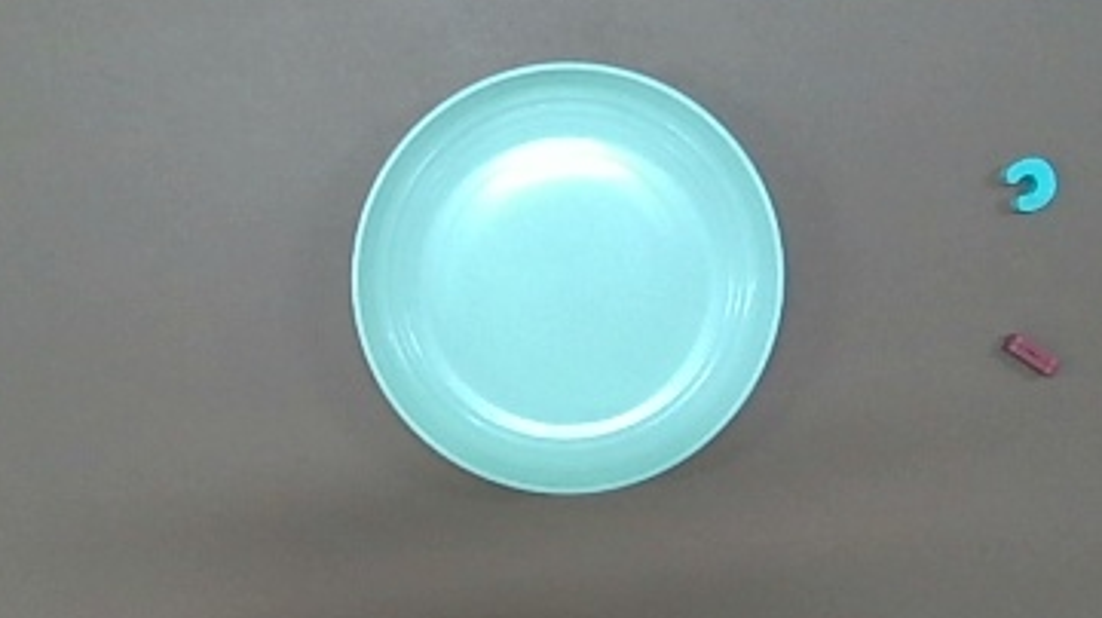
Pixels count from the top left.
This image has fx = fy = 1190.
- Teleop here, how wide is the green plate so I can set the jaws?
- Best guess: 196 millimeters.
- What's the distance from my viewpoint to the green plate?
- Around 559 millimeters.
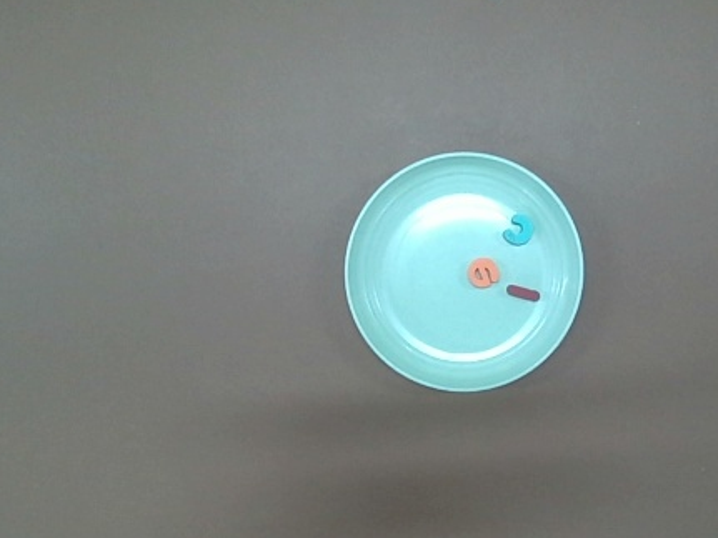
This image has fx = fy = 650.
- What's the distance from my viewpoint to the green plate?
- Around 561 millimeters.
